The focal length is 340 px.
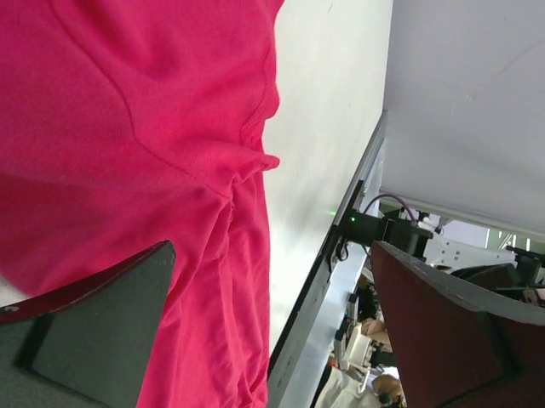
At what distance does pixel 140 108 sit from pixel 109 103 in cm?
1.5

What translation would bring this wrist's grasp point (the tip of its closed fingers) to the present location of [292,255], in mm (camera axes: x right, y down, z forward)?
(34, 37, 290)

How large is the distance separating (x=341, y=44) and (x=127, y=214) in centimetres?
34.0

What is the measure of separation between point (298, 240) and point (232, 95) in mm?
274

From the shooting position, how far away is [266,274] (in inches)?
13.58

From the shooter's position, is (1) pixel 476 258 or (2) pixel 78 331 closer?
(2) pixel 78 331

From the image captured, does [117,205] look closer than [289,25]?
Yes

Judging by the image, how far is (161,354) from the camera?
0.741 ft

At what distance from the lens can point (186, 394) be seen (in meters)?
0.272

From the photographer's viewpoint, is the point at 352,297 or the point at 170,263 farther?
the point at 352,297

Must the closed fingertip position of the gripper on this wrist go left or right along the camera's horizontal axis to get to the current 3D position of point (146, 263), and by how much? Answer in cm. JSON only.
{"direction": "left", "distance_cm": 4.1}

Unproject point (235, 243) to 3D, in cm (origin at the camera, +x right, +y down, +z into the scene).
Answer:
(-2.5, 2.4, 26.9)

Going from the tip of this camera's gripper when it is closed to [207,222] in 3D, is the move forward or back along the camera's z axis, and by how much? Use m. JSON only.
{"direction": "forward", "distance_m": 0.055}

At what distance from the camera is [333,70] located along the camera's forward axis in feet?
1.286

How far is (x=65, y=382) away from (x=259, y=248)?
0.762 ft

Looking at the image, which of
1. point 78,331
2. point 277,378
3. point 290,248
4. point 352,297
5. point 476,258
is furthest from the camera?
point 352,297

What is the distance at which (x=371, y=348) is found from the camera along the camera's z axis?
3.918 feet

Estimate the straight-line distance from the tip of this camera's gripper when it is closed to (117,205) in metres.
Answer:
0.072

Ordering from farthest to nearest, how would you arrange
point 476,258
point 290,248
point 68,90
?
point 476,258 → point 290,248 → point 68,90

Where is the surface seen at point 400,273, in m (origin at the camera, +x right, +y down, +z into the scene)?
(0.045, 0.020, 0.115)

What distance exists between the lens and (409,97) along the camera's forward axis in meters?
0.739

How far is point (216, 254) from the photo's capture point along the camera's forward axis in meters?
0.236

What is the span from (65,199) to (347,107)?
1.410 feet

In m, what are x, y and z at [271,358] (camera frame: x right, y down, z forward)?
(0.006, 0.215, 0.502)

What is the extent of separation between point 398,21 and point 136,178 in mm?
658

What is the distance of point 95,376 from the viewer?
88mm

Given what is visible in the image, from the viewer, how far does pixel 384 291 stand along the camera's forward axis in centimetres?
13.1
